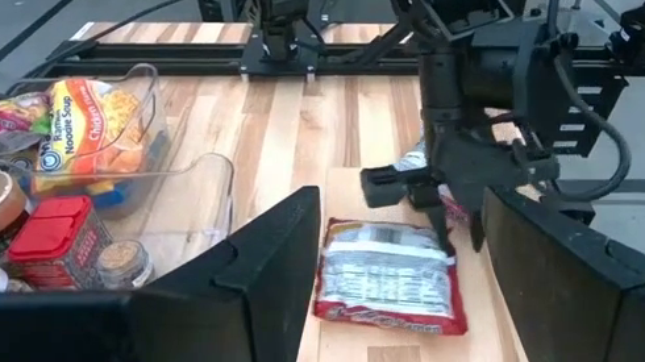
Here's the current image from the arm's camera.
If the gripper were to line up with the red-lidded container located at 61,240, would it shift left or right?
left
Distance from the jaw tips to the red-lidded container located at 61,240 along the approach axis in cm? Roughly is fine. Digits only.
21
